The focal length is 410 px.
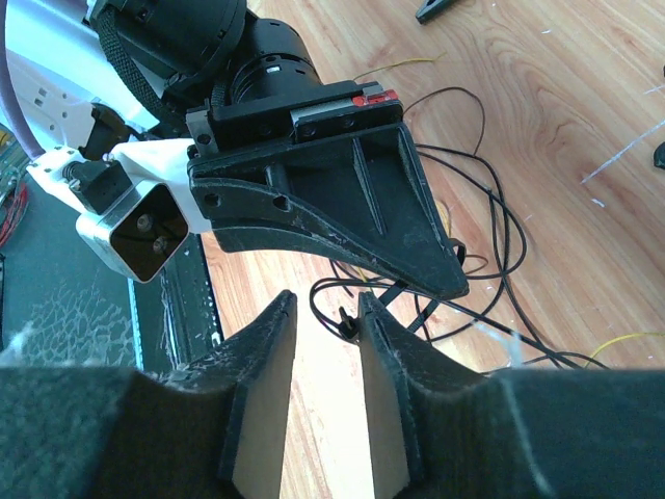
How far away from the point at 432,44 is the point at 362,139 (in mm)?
290

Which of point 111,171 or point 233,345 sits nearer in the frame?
point 233,345

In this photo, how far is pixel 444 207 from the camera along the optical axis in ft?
1.15

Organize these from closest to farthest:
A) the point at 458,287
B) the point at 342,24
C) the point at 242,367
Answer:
the point at 242,367 < the point at 458,287 < the point at 342,24

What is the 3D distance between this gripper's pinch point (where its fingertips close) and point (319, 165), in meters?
0.07

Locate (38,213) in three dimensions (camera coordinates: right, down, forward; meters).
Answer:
(-0.529, -0.060, 0.728)

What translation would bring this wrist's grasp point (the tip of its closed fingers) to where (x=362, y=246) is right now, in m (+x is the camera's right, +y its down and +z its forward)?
(0.020, -0.019, 0.014)

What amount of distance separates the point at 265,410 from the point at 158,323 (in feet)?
1.47

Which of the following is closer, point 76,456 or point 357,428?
point 76,456

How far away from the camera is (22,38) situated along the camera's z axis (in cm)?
22.7

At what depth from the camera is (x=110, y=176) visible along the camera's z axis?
0.19 metres

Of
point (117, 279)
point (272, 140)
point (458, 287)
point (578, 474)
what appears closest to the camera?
point (578, 474)

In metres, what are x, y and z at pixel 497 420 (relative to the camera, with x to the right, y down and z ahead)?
(0.017, 0.017, 0.040)

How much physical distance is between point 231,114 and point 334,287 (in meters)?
0.23

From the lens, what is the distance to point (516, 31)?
36.3cm

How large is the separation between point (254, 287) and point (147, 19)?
28.2cm

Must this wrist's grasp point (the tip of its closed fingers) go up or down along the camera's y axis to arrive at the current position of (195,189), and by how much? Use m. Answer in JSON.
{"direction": "up", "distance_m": 0.043}

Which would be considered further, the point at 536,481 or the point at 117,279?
the point at 117,279

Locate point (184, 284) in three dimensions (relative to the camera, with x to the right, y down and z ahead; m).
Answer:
(-0.174, 0.045, 0.484)

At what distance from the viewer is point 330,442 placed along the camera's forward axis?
33.7 centimetres

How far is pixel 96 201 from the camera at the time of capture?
0.598 feet

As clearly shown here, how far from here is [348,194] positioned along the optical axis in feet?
0.58

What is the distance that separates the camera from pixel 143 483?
0.04 m

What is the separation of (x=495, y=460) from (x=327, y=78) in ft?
1.56

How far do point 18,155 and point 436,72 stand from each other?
0.90 metres

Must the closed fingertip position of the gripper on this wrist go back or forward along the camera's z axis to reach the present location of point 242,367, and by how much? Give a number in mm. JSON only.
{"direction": "back", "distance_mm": 70}

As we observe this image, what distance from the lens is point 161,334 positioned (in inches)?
18.79
